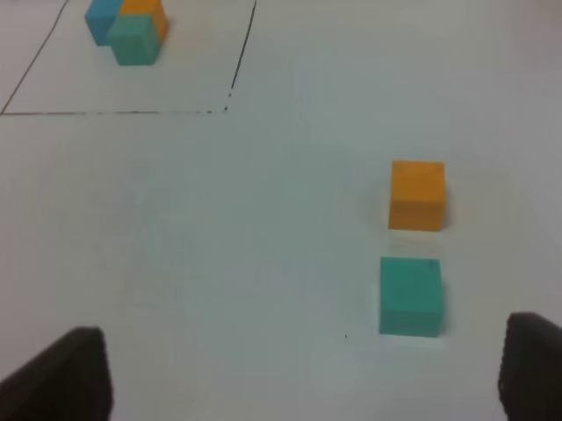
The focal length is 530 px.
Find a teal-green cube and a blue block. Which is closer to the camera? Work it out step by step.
Teal-green cube: pixel (413, 300), depth ~ 35.6 cm
Blue block: pixel (106, 13), depth ~ 60.8 cm
Compare the depths: 35.6 < 60.8
Closer to the camera: teal-green cube
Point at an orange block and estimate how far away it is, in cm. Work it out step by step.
Position in the image: (418, 196)
Edges: (416, 230), (420, 163)
Size in the image = sqrt((420 - 416)**2 + (230 - 163)**2) = 67 px
Physical size ~ 5.4 cm
Depth = focal length * physical size / size in the image = 530 * 5.4 / 67 = 42.7 cm
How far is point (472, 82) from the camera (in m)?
0.542
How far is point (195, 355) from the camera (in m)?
0.380
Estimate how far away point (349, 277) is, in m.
0.411
